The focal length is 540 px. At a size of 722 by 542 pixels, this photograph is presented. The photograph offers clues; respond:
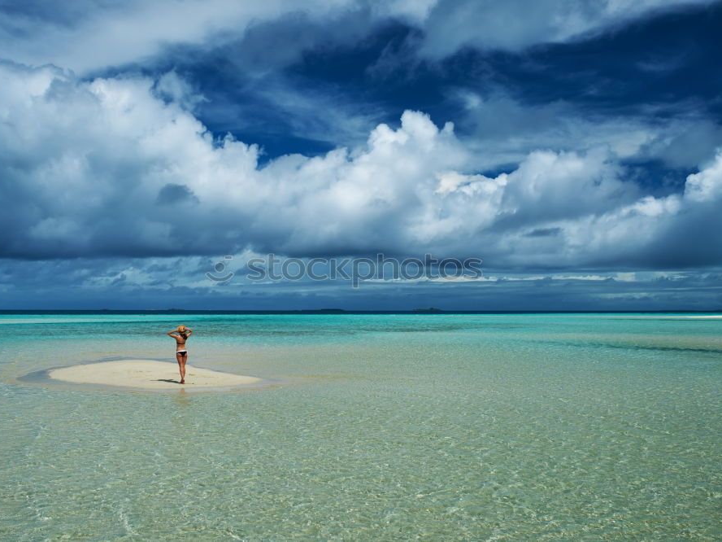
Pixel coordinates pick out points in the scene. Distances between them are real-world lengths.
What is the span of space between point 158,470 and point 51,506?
210 cm

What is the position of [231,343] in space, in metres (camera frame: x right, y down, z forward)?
(-11.00, 6.19, 45.61)

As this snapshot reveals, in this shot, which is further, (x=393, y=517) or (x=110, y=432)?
(x=110, y=432)

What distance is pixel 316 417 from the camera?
15184mm

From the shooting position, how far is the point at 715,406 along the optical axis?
56.9 feet

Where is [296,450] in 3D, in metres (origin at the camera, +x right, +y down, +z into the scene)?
(-1.42, 3.93, 11.84)

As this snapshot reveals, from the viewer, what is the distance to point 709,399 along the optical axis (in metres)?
18.6

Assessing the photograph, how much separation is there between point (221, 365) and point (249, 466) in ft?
61.0

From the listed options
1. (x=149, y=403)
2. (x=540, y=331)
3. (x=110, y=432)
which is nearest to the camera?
(x=110, y=432)

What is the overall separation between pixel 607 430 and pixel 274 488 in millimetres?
8925

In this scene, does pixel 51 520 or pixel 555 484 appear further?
pixel 555 484

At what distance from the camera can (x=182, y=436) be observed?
42.0ft

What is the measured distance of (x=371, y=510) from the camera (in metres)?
8.62

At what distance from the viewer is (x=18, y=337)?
5400cm

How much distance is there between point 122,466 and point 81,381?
13.4m

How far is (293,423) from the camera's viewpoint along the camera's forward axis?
1441cm

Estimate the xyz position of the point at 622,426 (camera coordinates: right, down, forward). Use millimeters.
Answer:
(6813, 4072, 14379)

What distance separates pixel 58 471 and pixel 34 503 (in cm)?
162

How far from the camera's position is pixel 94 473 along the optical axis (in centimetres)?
1003

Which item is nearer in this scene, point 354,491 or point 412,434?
point 354,491

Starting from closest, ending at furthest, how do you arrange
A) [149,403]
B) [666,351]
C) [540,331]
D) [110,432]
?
[110,432]
[149,403]
[666,351]
[540,331]

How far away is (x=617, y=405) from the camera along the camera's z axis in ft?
56.9

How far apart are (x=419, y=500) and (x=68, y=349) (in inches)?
1464
